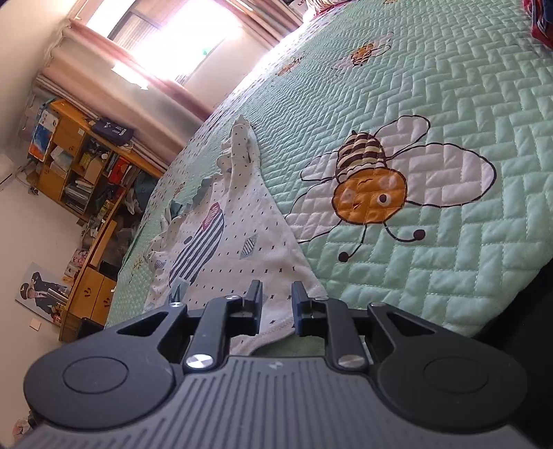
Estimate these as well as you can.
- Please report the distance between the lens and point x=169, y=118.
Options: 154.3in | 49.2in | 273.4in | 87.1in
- 87.1in
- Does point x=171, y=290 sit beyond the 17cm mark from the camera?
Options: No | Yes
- Yes
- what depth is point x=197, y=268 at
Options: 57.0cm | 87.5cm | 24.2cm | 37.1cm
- 37.1cm
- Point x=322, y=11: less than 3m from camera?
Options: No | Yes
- Yes
